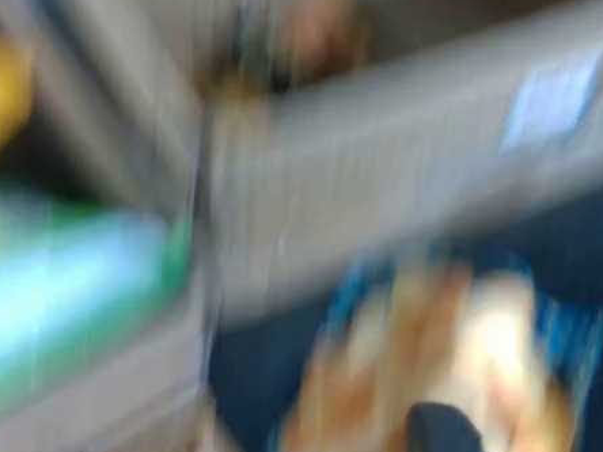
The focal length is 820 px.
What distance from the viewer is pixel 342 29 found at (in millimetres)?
473

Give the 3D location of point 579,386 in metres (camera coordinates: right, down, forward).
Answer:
(0.129, 0.075, 0.393)

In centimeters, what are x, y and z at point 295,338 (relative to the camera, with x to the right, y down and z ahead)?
(-0.3, 5.3, 38.4)

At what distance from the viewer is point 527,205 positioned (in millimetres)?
431

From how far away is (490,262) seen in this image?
415 mm

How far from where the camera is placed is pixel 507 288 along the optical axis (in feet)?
1.33

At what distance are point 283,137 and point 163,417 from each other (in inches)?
5.77

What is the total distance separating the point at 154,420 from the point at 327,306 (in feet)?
0.32

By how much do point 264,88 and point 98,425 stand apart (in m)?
0.21

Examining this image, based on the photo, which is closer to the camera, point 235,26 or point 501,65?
point 501,65

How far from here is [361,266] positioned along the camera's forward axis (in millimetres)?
404

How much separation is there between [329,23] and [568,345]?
0.708ft

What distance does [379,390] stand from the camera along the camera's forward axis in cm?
37.2

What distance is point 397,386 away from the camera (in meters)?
0.37

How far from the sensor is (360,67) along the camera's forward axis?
467mm

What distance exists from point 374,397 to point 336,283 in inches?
2.31

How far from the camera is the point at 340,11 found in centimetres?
47.6

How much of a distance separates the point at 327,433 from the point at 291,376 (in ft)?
0.10

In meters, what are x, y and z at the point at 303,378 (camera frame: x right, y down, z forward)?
(0.001, 0.070, 0.376)

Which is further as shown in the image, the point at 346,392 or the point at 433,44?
the point at 433,44
